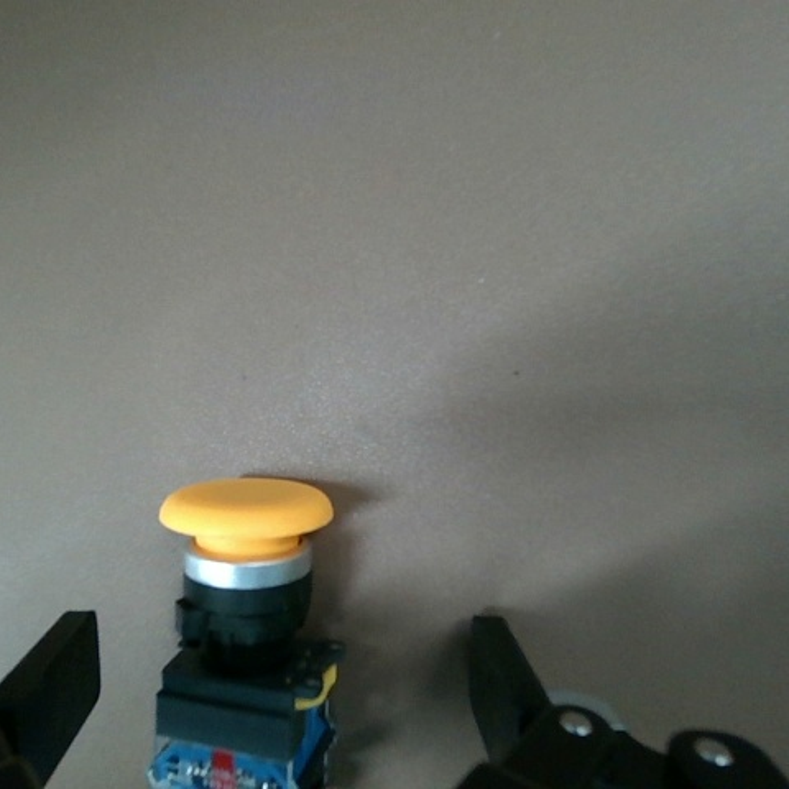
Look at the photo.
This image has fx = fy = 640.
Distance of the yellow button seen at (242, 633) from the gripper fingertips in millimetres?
30 mm
